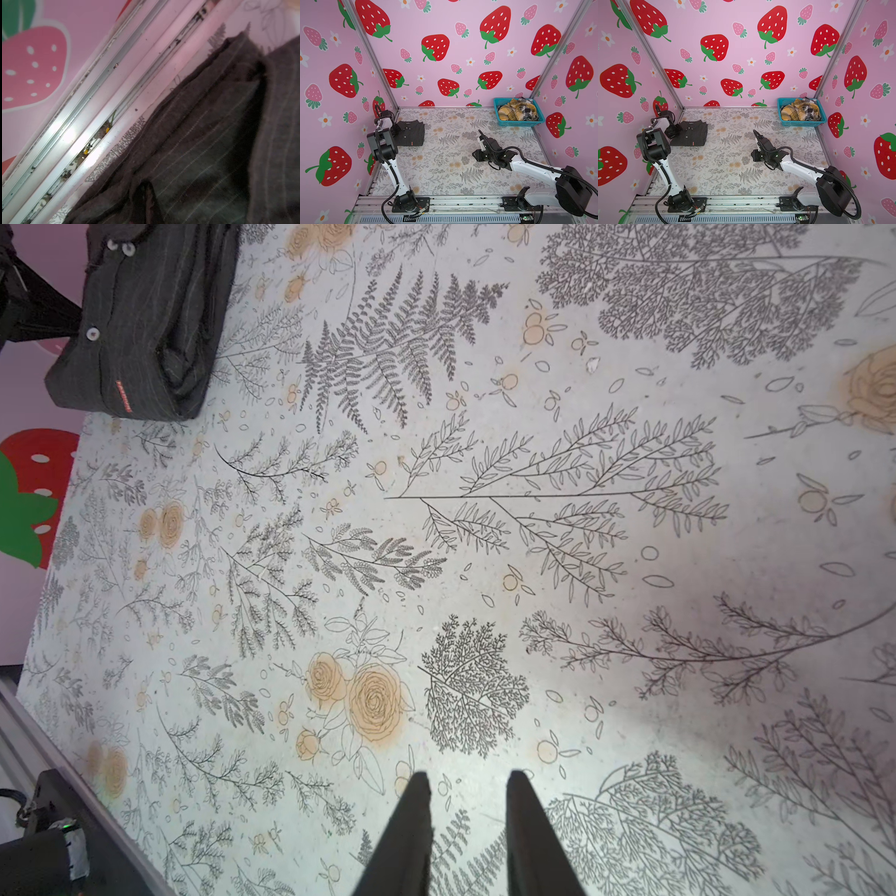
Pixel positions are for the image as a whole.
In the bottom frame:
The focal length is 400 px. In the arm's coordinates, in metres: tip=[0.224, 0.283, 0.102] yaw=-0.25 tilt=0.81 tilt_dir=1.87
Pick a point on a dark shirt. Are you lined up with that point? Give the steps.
Dark shirt: at (147, 328)
Going straight down, the gripper lands at: (562, 732)
Error right in the image ≈ -0.312 m
Error up in the image ≈ 0.277 m
Image right, in the arm's axes = (cos(yaw), sin(yaw)) = (cos(-0.25), sin(-0.25)) = (0.969, -0.247)
Image up, in the arm's axes = (-sin(yaw), cos(yaw)) = (0.247, 0.969)
Move = error right × image right + error up × image up = -0.312 × (0.969, -0.247) + 0.277 × (0.247, 0.969) = (-0.234, 0.345) m
New position = tip + move = (0.224, 0.283) + (-0.234, 0.345) = (-0.010, 0.628) m
Distance to move = √((-0.234)² + 0.345²) = 0.417 m
Lined up (within 0.02 m)? 0.417 ≥ 0.02, so no
